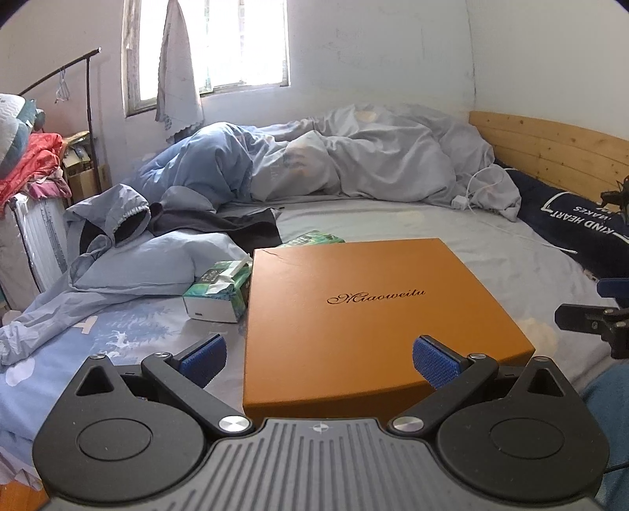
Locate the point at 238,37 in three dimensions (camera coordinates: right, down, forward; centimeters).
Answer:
(-45.6, -123.5, 115.7)

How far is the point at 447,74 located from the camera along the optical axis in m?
1.309

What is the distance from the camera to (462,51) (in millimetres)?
1233

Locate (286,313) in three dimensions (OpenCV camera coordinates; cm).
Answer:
(-3.7, 4.5, 29.6)

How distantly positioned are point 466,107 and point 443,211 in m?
1.008

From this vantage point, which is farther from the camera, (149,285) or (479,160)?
(479,160)

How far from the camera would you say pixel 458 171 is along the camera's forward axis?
106.9 centimetres

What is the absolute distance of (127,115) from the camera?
1174mm

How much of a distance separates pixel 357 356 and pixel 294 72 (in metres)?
1.476

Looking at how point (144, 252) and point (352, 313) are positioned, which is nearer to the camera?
point (352, 313)

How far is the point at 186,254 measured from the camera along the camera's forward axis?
1.804 feet

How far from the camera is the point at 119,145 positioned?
1224 mm

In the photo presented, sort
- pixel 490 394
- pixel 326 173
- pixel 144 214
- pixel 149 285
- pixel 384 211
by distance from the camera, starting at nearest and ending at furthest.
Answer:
pixel 490 394 → pixel 149 285 → pixel 144 214 → pixel 384 211 → pixel 326 173

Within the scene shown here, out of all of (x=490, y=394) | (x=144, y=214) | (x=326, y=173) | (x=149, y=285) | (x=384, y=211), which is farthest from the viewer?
(x=326, y=173)

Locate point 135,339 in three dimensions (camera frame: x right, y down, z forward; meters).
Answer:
(-0.316, 0.117, 0.413)

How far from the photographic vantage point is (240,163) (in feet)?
3.033

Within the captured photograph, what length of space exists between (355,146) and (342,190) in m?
0.185

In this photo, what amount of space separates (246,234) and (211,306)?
0.289m

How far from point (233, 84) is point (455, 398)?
1.670m

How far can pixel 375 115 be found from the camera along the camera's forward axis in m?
1.157

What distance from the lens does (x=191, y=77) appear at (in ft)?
3.563

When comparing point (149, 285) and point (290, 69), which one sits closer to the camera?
point (149, 285)

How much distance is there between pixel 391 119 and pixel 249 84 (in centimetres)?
78.6
